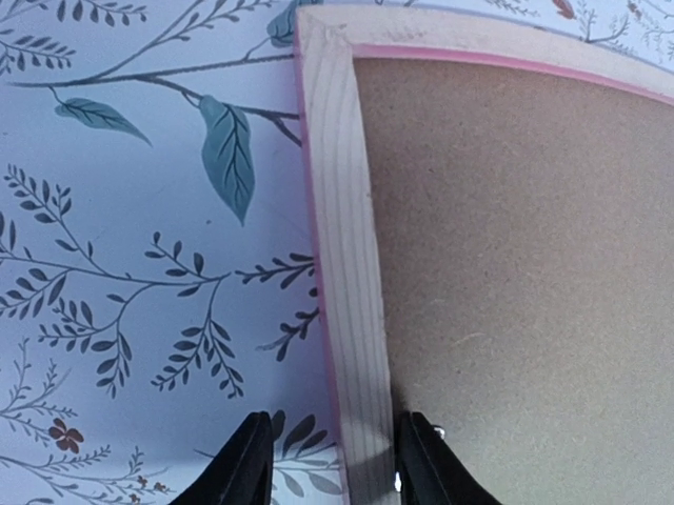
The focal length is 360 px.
* **the surface at (618,119) depth value:** 4.6 inches
* **the surface at (454,418) distance to camera:** 4.0 inches
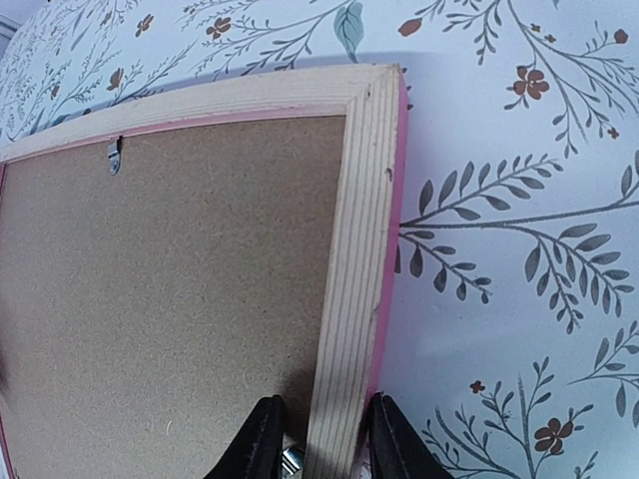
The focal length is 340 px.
* **the surface at (344,89) depth value:** 3.8 inches
* **the surface at (139,353) distance to camera:** 4.8 inches
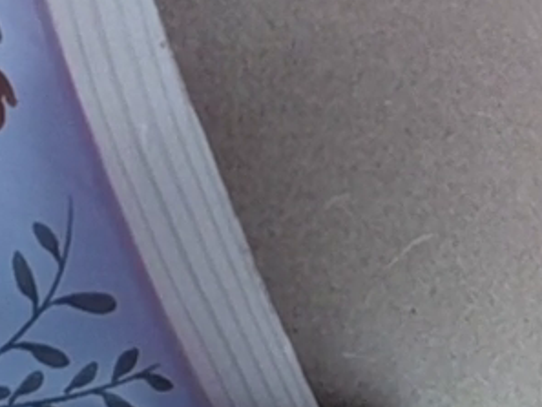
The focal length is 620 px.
* **the surface at (458,114) depth value:** 4.4 inches
* **the surface at (24,406) distance to camera:** 3.6 inches
